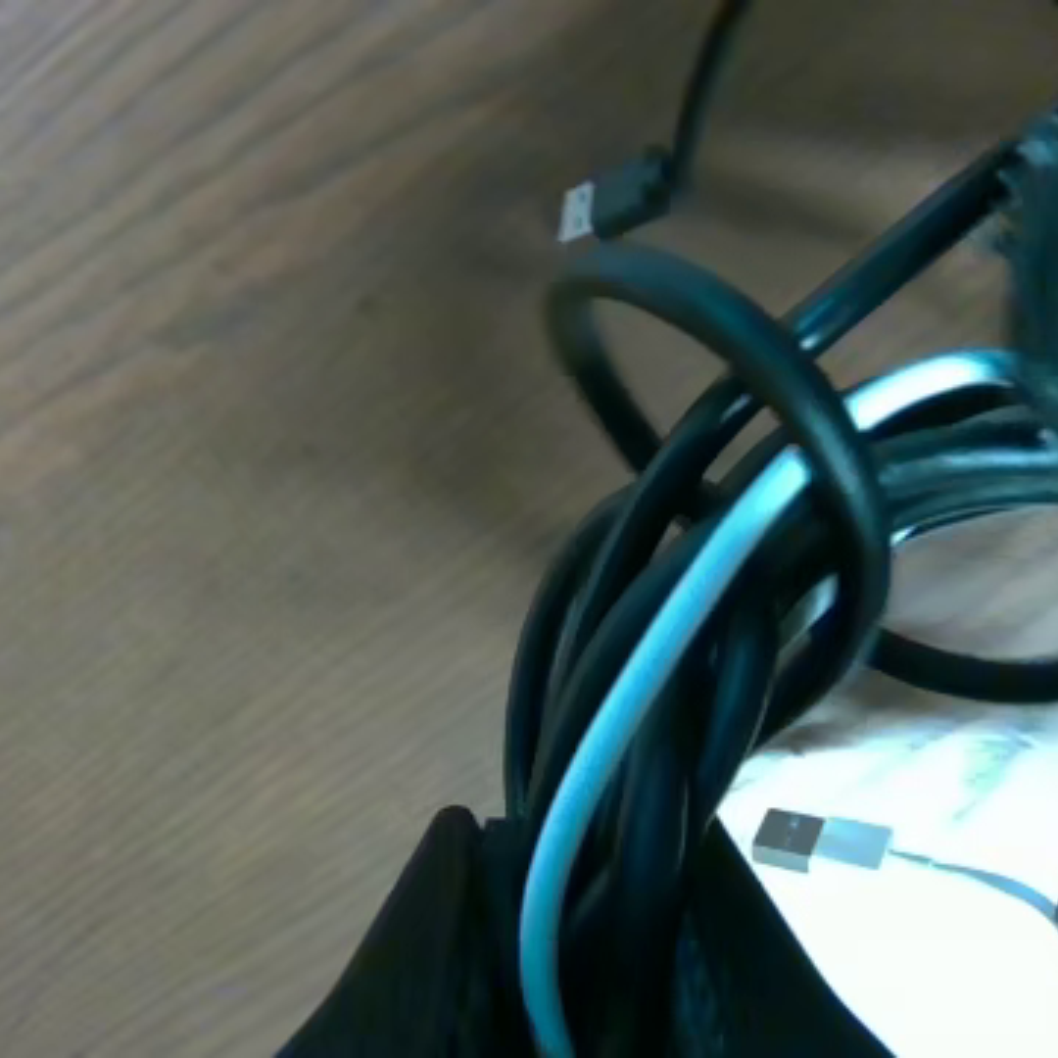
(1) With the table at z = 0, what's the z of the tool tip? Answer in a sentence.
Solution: The tool tip's height over the table is 12.4 cm.
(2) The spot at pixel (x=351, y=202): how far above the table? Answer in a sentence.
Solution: Relative to the table, the height of the spot at pixel (x=351, y=202) is 0.0 cm.
